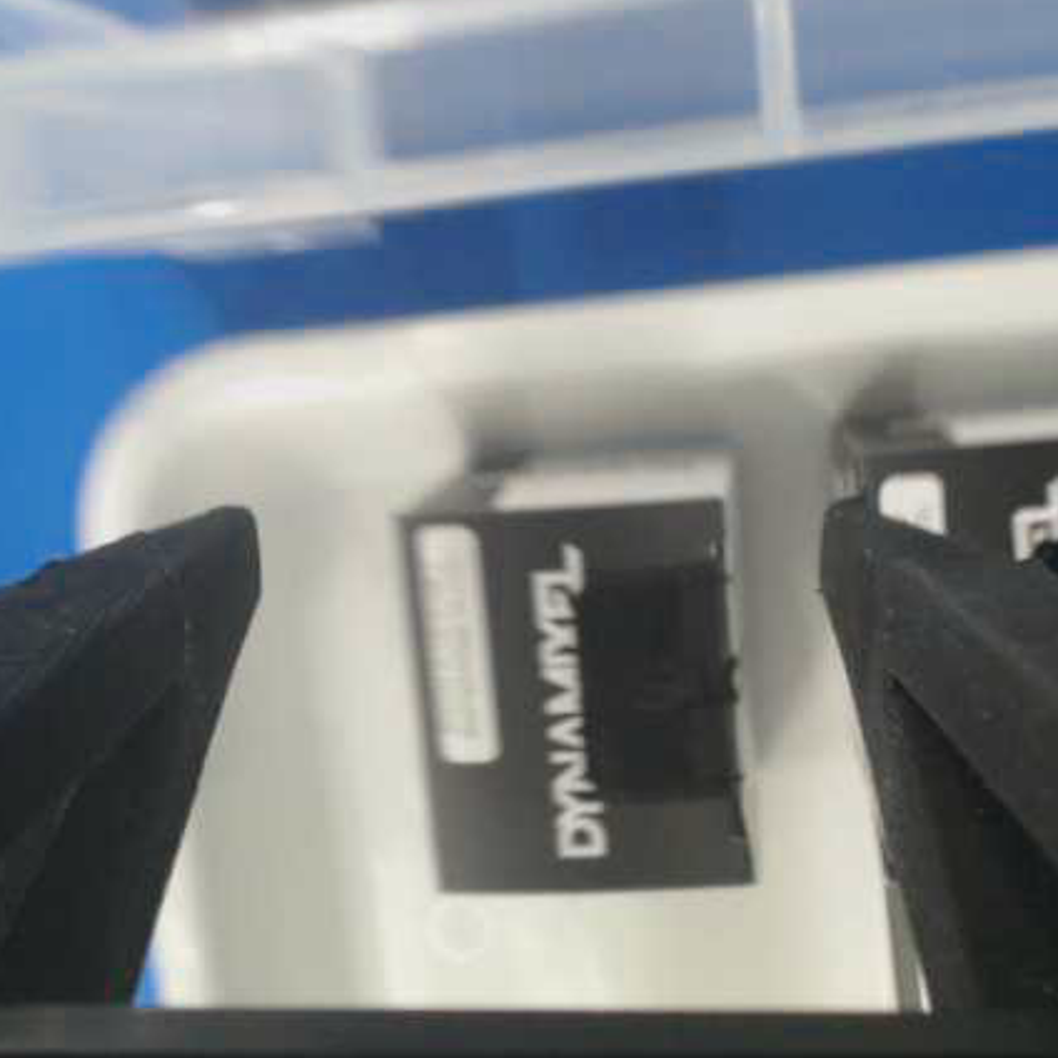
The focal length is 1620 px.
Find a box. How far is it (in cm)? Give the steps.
Location: (567, 577)
Edges: (421, 684), (733, 666)
Span in the image = sqrt((733 - 421)**2 + (684 - 666)**2) = 313 px
Real span ~ 4.4 cm
Depth = focal length * real span / span in the image = 1620 * 4.4 / 313 = 22.8 cm
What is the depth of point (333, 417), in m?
0.263
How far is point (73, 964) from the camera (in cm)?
12.1
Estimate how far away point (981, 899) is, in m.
0.122
